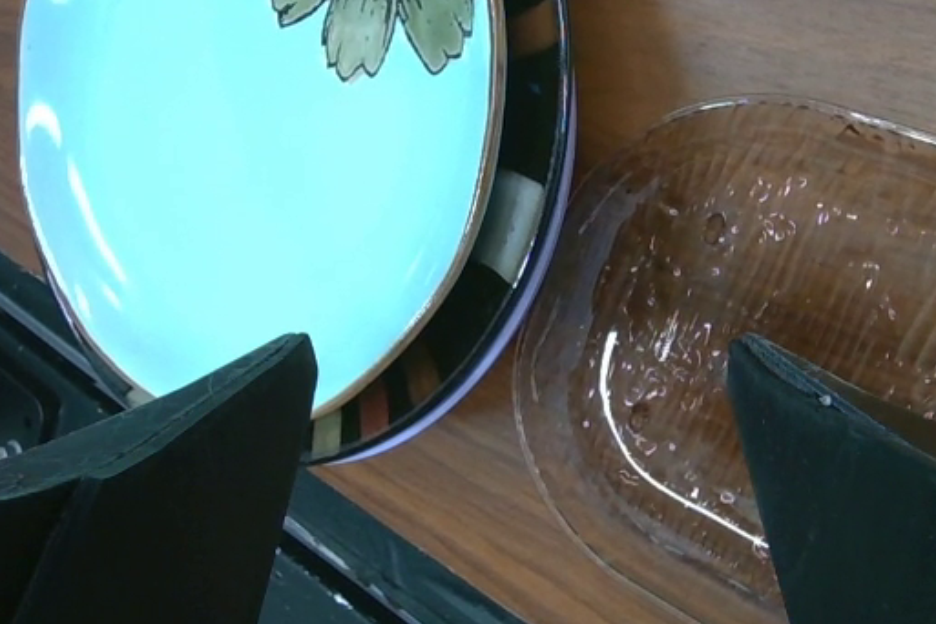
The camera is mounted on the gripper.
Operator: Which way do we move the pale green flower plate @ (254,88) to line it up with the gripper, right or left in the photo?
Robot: right
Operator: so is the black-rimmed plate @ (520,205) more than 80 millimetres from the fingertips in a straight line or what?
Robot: No
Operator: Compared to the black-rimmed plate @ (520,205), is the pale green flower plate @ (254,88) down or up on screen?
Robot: up
